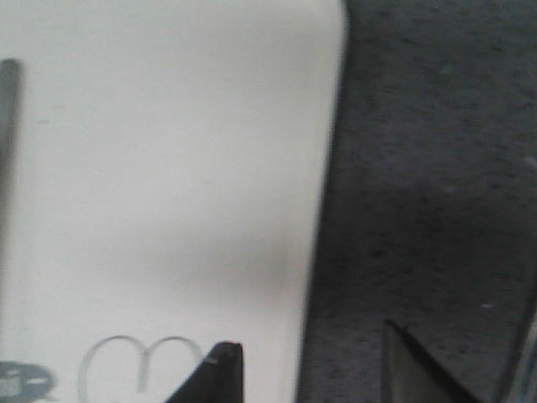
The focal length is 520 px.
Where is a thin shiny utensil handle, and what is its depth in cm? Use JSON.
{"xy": [5, 93], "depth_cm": 20.7}
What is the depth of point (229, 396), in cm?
9.7
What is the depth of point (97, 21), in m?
0.21
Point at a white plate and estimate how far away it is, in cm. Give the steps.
Location: (162, 206)
Edge pixels: (1, 246), (312, 246)
Apparent size = 312 - 1 = 311 px
Actual size: about 12.3 cm
Depth = focal length * actual size / apparent size = 520 * 12.3 / 311 = 20.6 cm
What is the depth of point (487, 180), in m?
0.23
